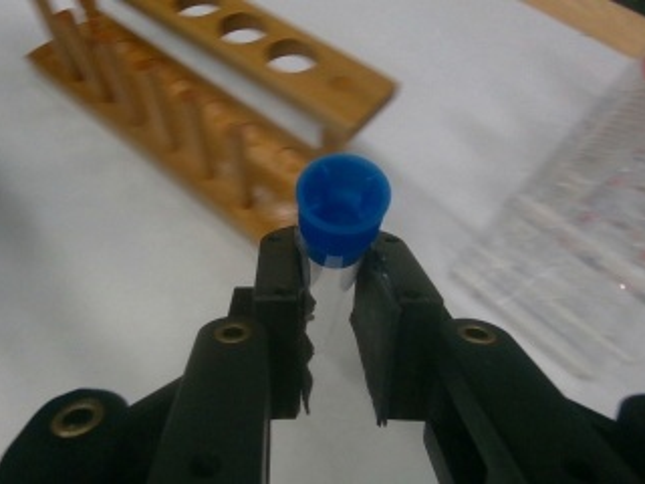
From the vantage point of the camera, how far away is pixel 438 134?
0.293 m

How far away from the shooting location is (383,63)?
12.69 inches

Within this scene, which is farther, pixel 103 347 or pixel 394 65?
pixel 394 65

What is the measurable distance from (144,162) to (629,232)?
0.815ft

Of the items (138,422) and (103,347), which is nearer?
(138,422)

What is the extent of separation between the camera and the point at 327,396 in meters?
0.206

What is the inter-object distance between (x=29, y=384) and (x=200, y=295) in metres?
0.089

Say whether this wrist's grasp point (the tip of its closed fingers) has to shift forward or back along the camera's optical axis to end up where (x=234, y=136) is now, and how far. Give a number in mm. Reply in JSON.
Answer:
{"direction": "forward", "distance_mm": 75}

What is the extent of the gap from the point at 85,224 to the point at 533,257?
23.1cm

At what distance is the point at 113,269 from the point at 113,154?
0.081m

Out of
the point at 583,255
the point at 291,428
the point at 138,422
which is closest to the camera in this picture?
the point at 138,422

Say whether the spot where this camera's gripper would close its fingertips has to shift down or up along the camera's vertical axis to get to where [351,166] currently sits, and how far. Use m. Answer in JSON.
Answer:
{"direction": "up", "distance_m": 0.020}

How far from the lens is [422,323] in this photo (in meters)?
0.077

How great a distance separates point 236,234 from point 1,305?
12.7cm

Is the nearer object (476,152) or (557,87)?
(476,152)

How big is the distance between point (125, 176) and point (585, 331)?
26.0cm

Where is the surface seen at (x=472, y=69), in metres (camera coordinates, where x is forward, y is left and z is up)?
(0.327, -0.108, 0.125)

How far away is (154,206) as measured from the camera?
0.248m

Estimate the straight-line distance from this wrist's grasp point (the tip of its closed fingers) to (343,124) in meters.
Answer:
0.083

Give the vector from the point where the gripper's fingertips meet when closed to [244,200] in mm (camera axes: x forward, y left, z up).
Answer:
(115, 40, 30)

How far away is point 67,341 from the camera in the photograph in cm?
20.5

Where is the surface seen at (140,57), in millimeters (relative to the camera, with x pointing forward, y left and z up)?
(284, 123, 124)

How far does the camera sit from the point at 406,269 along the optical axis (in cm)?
8.7

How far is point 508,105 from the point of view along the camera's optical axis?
310mm

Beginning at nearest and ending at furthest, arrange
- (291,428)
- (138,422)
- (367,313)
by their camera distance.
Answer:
(138,422) < (367,313) < (291,428)

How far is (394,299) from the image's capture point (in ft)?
0.258

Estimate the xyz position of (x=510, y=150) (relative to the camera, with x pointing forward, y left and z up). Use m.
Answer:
(0.290, -0.120, 0.059)
